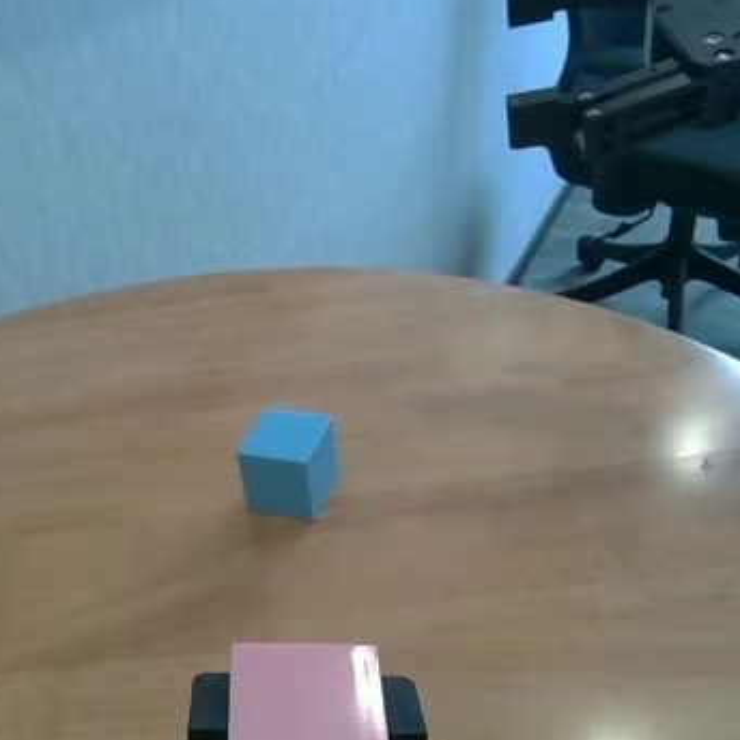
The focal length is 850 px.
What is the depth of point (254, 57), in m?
0.854
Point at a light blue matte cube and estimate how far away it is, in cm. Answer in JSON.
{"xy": [287, 454], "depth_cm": 32.2}
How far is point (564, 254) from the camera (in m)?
2.123
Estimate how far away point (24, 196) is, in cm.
61.8
